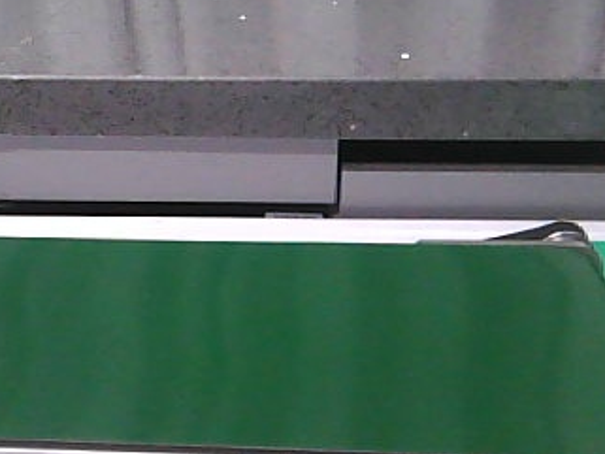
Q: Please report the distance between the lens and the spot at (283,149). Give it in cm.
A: 58.2 centimeters
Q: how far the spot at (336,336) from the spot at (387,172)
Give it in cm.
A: 26.3 centimeters
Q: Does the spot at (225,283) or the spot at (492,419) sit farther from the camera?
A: the spot at (225,283)
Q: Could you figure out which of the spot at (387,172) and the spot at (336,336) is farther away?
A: the spot at (387,172)
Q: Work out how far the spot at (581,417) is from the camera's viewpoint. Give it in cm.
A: 29.8 centimeters
